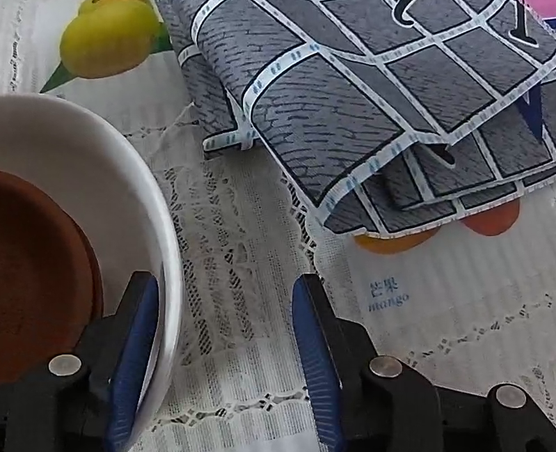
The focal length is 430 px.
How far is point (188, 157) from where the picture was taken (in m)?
0.173

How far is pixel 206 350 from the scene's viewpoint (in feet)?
0.482

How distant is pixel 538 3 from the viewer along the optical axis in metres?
0.181

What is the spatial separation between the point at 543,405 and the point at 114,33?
267mm

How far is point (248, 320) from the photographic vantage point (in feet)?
0.499

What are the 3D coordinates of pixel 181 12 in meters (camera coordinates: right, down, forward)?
(-0.036, -0.083, 0.150)

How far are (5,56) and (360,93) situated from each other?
0.643 ft

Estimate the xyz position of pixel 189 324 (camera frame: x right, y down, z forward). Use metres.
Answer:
(-0.031, 0.036, 0.150)

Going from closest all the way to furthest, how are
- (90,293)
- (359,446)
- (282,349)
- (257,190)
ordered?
(359,446) → (90,293) → (282,349) → (257,190)

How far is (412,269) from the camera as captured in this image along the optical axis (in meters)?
0.161

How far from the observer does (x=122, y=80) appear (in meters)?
0.189

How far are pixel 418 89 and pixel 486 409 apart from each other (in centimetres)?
12.0

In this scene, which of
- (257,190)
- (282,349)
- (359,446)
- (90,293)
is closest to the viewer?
(359,446)

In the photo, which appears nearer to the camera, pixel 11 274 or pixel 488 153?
pixel 11 274

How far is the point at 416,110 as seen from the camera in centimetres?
14.4

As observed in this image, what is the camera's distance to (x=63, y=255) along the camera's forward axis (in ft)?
0.357

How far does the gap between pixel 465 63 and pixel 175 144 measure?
0.430 feet

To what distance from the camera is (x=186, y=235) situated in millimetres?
161

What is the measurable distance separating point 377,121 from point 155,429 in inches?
4.85

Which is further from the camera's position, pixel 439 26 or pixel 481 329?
pixel 439 26

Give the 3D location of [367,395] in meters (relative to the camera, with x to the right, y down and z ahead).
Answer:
(0.017, 0.032, 0.076)

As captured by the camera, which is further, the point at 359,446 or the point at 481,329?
the point at 481,329

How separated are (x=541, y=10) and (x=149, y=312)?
0.236 m
